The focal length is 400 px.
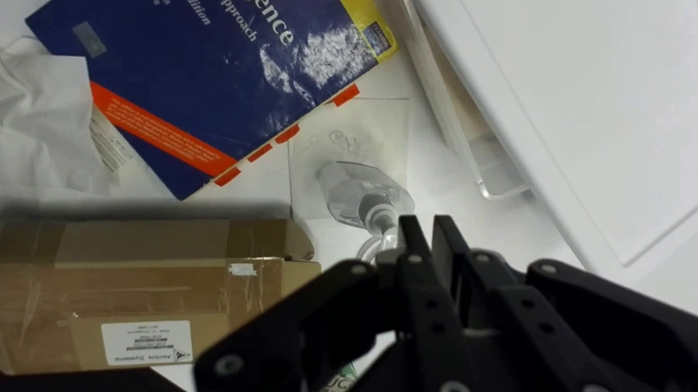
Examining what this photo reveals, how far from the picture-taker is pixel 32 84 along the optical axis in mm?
327

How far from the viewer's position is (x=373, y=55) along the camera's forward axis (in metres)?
0.353

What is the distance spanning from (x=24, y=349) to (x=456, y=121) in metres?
0.427

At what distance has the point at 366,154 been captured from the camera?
16.56 inches

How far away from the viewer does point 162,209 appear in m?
0.400

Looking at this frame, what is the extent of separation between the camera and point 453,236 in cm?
14.7

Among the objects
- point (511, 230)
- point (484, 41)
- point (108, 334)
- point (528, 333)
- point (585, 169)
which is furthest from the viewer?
point (511, 230)

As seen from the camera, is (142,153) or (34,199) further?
(34,199)

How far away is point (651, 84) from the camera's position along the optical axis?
316 millimetres

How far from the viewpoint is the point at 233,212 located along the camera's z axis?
41.3 centimetres

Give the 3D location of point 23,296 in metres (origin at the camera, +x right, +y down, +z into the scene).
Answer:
(-0.281, 0.086, 0.343)

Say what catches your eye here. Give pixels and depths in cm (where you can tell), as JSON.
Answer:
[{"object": "blue book", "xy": [230, 66], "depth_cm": 33.7}, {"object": "clear bottle", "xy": [349, 193]}]

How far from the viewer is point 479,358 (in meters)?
0.088

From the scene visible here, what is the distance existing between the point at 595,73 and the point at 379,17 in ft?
0.582

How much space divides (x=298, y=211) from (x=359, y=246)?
0.262 ft

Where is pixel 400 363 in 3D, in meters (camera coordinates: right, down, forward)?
(0.010, 0.036, 0.086)

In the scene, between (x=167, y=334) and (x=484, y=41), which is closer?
(x=484, y=41)

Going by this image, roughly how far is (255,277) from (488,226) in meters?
0.269
